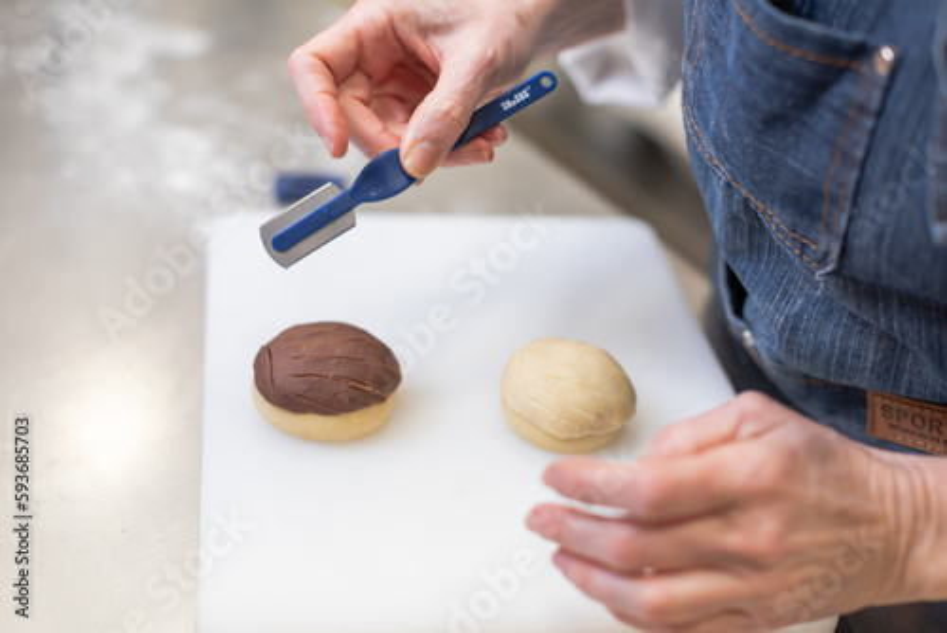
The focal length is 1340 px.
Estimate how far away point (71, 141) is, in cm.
83.1
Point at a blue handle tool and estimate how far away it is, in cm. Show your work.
Pixel: (381, 180)
Endpoints: (268, 249), (552, 74)
Apparent size = √((552 - 268)² + (249 - 74)²) = 334 px
Actual size ≈ 15.8 cm
Distance = focal length · actual size / apparent size = 1340 · 15.8 / 334 = 63.4 cm
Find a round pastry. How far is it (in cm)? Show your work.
Pixel: (326, 381)
Endpoints: (254, 379), (398, 383)
Apparent size = √((398 - 254)² + (383 - 379)²) = 144 px
Actual size ≈ 6.8 cm
Distance = focal length · actual size / apparent size = 1340 · 6.8 / 144 = 63.3 cm
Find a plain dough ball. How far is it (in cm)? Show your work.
Pixel: (567, 395)
Endpoints: (502, 379), (633, 412)
Apparent size = √((633 - 502)² + (412 - 379)²) = 135 px
Actual size ≈ 6.5 cm
Distance = focal length · actual size / apparent size = 1340 · 6.5 / 135 = 64.5 cm
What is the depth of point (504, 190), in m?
0.852
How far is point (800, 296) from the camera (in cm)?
60.5
